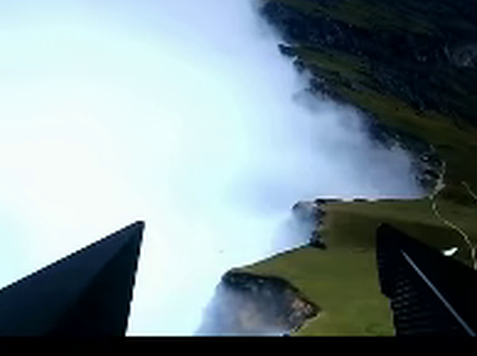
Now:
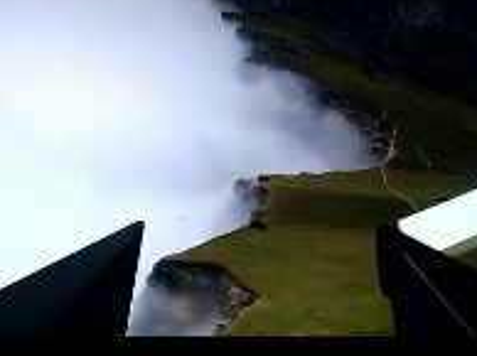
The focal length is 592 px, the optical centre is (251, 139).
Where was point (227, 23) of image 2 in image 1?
[284, 56]
